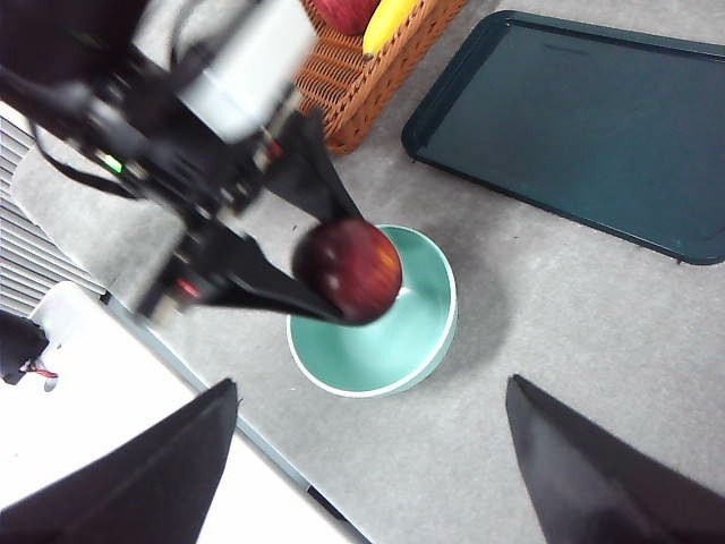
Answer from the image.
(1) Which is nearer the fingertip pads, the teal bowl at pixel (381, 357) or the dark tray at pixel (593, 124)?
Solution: teal bowl
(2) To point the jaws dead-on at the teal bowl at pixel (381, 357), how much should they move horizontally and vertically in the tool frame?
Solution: 0.6 cm to the right and 11.8 cm down
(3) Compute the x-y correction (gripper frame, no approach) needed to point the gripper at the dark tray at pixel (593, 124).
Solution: 16.4 cm to the right and 3.6 cm up
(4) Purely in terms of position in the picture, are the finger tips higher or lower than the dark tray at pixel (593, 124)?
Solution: lower
